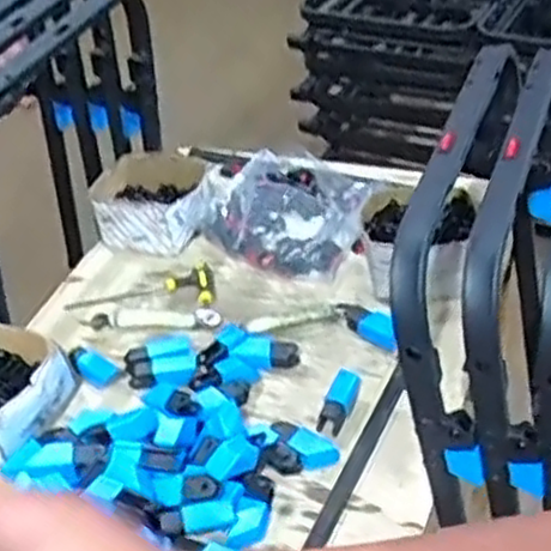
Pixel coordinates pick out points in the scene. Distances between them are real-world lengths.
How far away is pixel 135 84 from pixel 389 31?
1.22 meters

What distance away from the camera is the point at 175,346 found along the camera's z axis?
108.9 centimetres

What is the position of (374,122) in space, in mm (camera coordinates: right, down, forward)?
(314, -465, 2732)

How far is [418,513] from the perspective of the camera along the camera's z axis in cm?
86.4

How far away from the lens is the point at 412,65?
2.50 metres

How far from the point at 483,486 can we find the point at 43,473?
1.527ft

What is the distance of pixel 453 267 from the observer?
109.5cm

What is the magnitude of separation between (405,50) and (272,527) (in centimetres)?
187.0

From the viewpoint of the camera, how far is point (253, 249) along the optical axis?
1243 mm

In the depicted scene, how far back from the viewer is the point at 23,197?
1933mm

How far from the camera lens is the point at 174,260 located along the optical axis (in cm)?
128.9

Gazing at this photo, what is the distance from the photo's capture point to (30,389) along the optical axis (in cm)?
99.4

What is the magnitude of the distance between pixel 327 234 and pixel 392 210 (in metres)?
0.11

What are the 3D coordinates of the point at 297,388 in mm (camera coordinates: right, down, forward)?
(28, 141, 1038)

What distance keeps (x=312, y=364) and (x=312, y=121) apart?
5.906 ft

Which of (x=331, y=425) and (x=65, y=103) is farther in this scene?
(x=65, y=103)

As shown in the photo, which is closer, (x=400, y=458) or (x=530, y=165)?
(x=400, y=458)

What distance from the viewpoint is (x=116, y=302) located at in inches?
47.44

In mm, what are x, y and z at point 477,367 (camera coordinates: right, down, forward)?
(180, 82, 741)

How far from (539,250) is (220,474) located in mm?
634

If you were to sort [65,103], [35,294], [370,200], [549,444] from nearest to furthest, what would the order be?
[549,444] → [370,200] → [65,103] → [35,294]

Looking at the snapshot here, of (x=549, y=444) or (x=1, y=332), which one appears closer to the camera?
(x=549, y=444)

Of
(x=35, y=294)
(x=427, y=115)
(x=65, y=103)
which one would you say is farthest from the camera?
(x=427, y=115)
